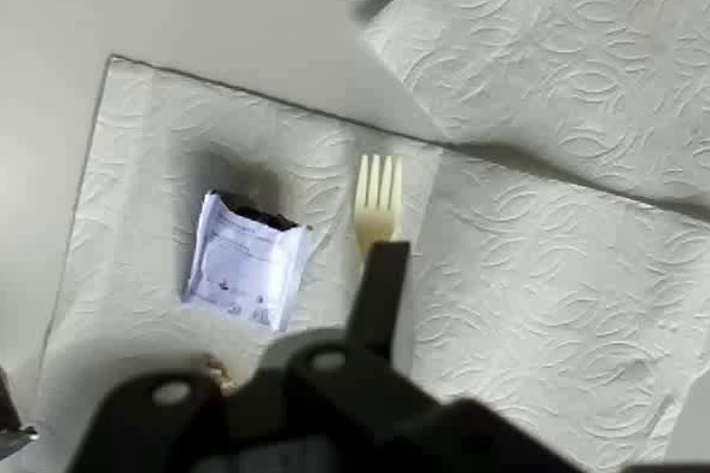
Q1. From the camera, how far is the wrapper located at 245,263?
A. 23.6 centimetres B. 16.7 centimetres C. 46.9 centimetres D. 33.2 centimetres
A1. C

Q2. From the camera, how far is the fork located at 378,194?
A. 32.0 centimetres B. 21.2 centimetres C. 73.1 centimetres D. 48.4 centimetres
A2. D

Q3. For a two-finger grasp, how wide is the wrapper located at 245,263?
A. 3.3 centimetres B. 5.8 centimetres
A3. B

